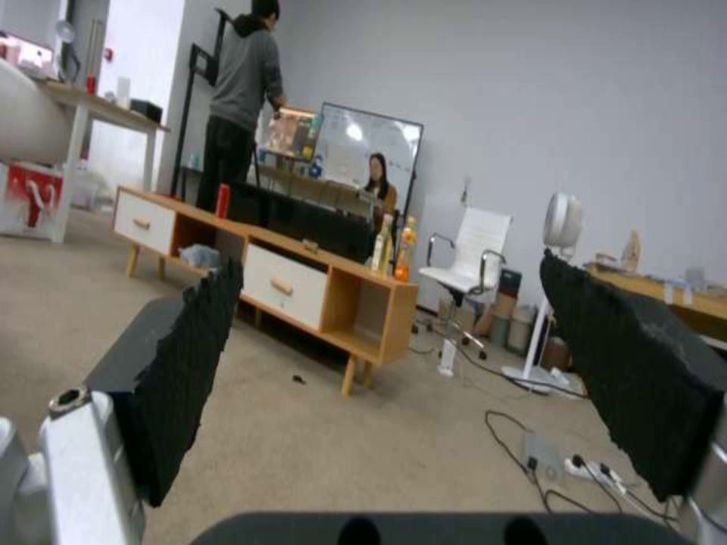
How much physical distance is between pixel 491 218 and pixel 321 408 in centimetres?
223.9

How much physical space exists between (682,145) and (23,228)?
16.581 feet

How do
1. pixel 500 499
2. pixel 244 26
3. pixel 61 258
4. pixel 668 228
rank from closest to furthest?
pixel 500 499 → pixel 61 258 → pixel 244 26 → pixel 668 228

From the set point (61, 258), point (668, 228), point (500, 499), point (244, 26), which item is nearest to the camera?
point (500, 499)

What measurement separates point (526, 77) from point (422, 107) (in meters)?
1.16

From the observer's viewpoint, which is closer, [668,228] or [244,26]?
[244,26]

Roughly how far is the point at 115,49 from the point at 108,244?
7.942 feet

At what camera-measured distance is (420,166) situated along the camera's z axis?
443.9cm

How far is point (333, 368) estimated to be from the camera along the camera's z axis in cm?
167.9

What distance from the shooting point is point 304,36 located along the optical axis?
5200 millimetres

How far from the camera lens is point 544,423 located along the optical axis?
184.0 centimetres

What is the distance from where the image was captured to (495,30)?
4.13 meters

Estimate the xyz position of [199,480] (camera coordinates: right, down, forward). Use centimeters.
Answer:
(-36.8, 34.8, 79.9)

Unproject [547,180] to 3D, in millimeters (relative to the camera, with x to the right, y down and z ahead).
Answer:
(1868, -694, 3807)

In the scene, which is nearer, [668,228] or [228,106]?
[228,106]

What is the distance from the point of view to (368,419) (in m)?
1.31

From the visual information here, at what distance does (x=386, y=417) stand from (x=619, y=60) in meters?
3.82

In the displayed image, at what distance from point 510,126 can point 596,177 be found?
936mm

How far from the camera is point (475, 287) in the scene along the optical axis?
2656 mm

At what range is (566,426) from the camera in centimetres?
189.5

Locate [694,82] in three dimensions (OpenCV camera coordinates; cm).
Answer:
(297.7, -127.4, 335.5)

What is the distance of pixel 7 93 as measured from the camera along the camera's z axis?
215.8 centimetres
